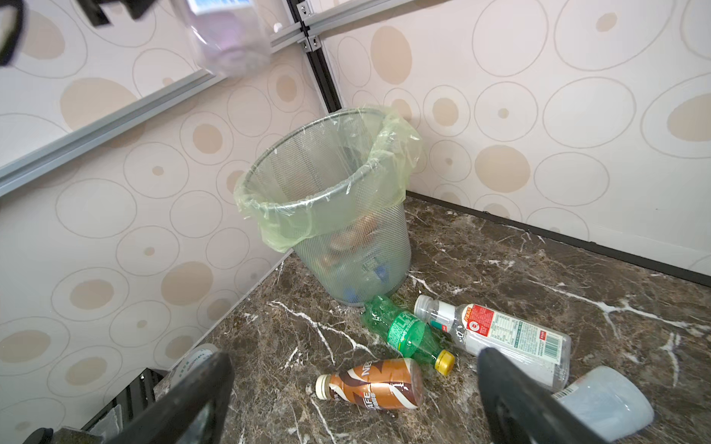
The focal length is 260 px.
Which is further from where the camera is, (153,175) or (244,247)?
(244,247)

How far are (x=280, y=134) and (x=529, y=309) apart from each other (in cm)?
63.7

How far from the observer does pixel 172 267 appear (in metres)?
0.566

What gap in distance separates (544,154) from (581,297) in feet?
0.746

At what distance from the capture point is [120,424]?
19.91 inches

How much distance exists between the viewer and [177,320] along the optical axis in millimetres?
604

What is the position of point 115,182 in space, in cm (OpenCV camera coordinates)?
(-44.3, -6.8, 46.3)

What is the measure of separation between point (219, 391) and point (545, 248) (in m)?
0.561

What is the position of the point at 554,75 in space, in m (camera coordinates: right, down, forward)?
(0.293, -0.202, 0.374)

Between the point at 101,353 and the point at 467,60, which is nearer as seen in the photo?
the point at 467,60

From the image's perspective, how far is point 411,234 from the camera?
0.608 m

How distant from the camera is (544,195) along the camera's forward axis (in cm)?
49.7

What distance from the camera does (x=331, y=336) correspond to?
1.631ft

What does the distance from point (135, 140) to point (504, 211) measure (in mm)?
760

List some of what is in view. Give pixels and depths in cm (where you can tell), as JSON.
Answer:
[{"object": "bin", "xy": [305, 212], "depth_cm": 32.3}, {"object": "brown bottle", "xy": [373, 382], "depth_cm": 36.2}, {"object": "clear red-white labelled bottle", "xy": [499, 338]}, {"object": "green bottle", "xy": [404, 331], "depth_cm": 39.6}]

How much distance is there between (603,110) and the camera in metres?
0.363

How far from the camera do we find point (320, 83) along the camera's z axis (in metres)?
0.680

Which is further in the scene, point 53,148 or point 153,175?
point 153,175
